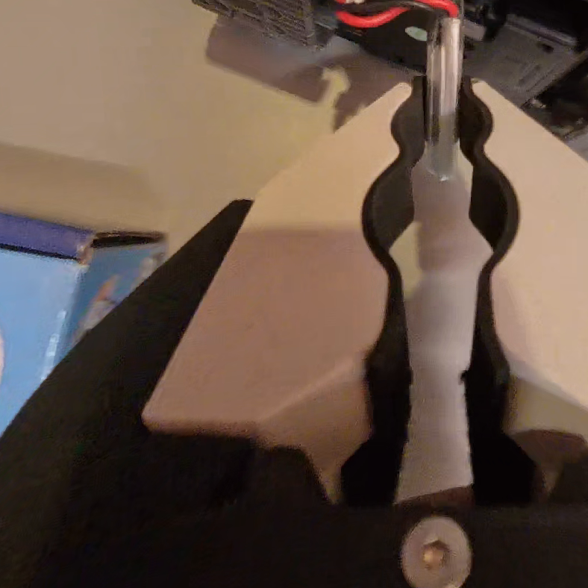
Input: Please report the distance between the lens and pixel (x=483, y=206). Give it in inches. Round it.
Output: Roughly 4 in from the viewpoint.
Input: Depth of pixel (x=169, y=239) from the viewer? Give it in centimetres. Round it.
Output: Close to 20 cm.
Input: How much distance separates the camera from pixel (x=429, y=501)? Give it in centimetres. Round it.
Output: Roughly 21 cm.
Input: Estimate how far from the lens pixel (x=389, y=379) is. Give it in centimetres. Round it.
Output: About 8 cm.
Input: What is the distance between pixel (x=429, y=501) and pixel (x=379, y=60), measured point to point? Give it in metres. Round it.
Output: Roughly 0.14 m.
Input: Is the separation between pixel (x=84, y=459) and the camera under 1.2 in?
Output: no
